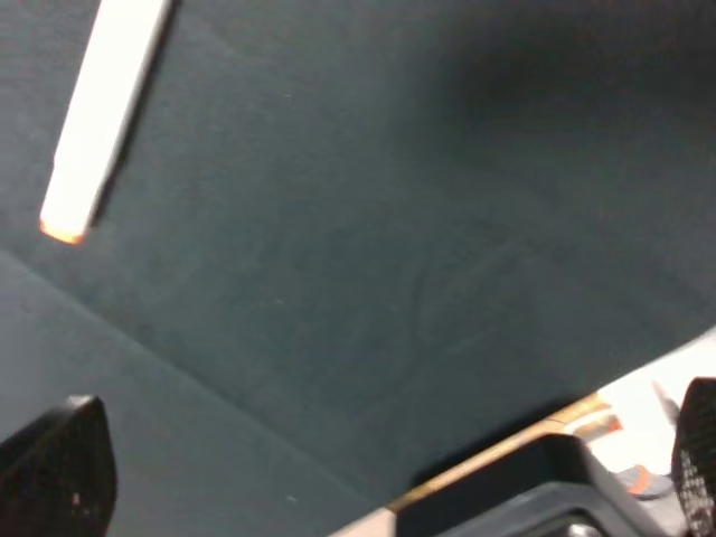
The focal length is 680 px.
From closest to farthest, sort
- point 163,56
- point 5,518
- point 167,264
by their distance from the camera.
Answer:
point 5,518 < point 163,56 < point 167,264

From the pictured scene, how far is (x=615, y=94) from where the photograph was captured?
0.728ft

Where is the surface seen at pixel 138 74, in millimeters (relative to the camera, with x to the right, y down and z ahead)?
(-73, -64, 220)

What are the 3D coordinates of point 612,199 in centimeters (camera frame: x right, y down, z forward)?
(8.7, -2.5, 23.9)

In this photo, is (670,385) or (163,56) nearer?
(163,56)

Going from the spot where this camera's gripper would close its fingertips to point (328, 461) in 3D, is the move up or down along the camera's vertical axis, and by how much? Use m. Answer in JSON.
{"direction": "down", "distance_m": 0.056}

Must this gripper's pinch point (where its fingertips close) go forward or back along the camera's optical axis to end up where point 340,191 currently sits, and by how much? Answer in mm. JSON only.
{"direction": "forward", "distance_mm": 121}

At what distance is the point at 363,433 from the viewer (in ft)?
0.98

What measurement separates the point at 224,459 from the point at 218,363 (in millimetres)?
54

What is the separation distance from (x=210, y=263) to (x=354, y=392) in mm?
81

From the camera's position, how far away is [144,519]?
10.3 centimetres

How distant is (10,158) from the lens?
0.25m

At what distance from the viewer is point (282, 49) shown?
0.22 meters

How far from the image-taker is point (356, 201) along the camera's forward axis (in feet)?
0.81

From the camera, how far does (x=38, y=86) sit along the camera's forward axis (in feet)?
0.77

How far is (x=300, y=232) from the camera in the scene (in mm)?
254

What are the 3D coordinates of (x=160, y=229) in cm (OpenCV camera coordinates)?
(-7.7, -1.6, 25.8)

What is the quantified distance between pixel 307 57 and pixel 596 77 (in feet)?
0.31

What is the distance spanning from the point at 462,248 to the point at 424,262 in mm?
15

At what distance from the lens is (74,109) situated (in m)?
0.23

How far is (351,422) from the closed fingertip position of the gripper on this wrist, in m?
0.18

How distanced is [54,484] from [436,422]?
21.7 centimetres

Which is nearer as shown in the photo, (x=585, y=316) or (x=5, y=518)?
(x=5, y=518)

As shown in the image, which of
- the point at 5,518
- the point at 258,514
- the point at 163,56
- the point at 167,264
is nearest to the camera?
the point at 5,518

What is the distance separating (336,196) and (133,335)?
10.7 cm

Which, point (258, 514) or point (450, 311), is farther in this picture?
point (258, 514)

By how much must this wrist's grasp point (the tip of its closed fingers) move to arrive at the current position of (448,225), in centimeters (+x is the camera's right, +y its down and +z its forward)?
(2.7, -4.7, 12.4)
